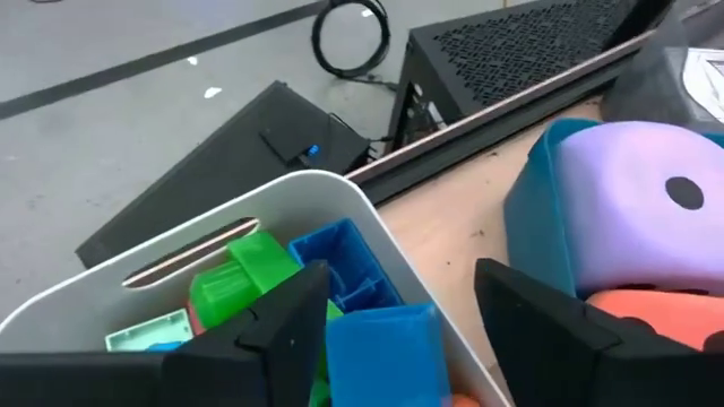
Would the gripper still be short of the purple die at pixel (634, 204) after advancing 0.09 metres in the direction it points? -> no
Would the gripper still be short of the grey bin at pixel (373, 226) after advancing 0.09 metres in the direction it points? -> no
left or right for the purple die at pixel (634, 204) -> right
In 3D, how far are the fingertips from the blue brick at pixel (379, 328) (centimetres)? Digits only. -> 2
